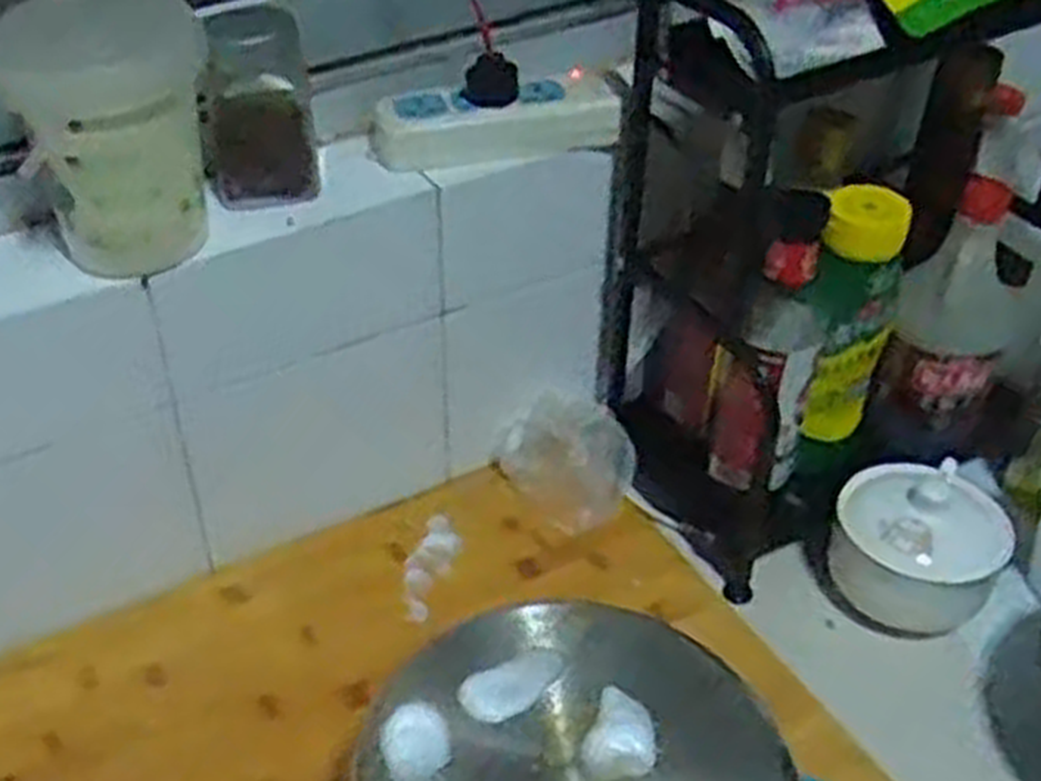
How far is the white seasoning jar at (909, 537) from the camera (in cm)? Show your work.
Opposite edges: (827, 547), (1015, 547)
True size: about 13.2 cm
Apparent size = 1015 - 827 = 188 px
Focal length: about 1160 px
Depth = focal length * true size / apparent size = 1160 * 13.2 / 188 = 81.4 cm
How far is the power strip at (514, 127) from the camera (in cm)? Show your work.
Opposite edges: (370, 137), (621, 105)
True size: about 17.2 cm
Apparent size = sqrt((621 - 370)^2 + (137 - 105)^2) = 253 px
Depth = focal length * true size / apparent size = 1160 * 17.2 / 253 = 78.9 cm
